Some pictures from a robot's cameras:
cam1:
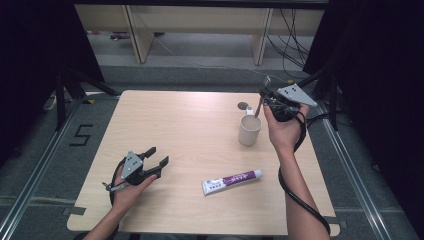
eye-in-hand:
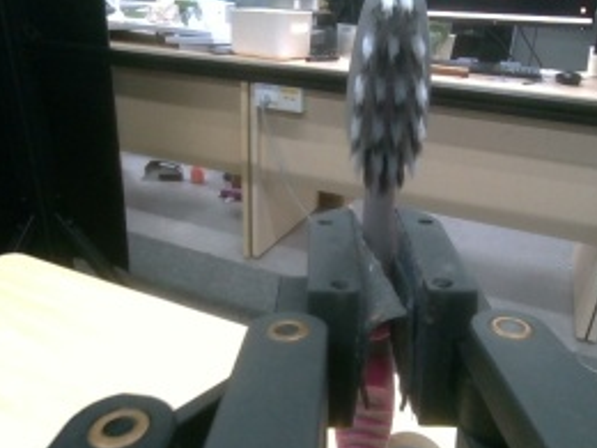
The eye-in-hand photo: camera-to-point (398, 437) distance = 0.39 metres
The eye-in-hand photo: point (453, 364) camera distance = 0.08 metres
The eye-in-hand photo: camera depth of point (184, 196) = 2.46 metres
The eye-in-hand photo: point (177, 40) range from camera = 1.70 metres
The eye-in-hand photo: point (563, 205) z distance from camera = 1.38 metres
